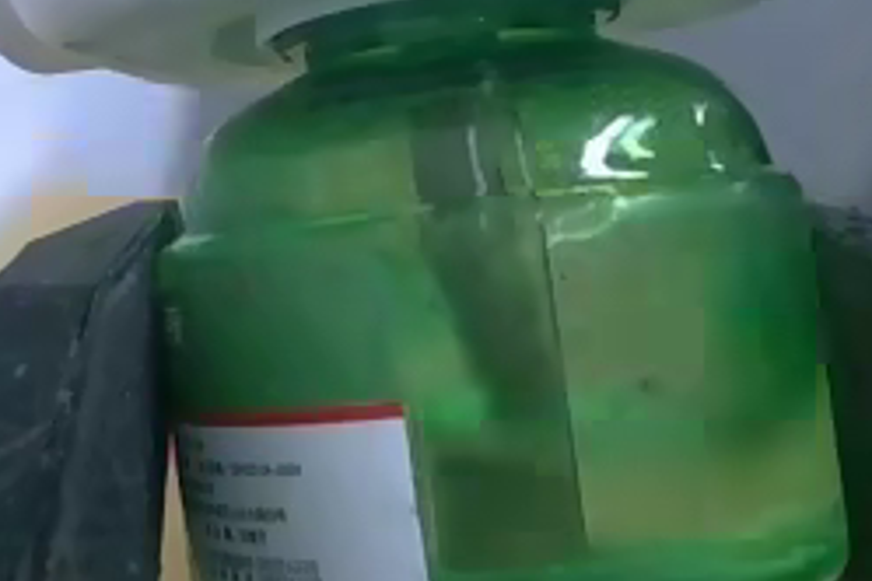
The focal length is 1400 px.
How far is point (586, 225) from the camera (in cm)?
7.6
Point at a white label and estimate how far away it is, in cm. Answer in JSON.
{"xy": [292, 516], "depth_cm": 8.0}
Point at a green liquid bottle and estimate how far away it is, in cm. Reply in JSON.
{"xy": [478, 348], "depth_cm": 7.7}
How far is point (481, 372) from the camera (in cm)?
7.7
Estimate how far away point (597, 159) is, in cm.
7.9
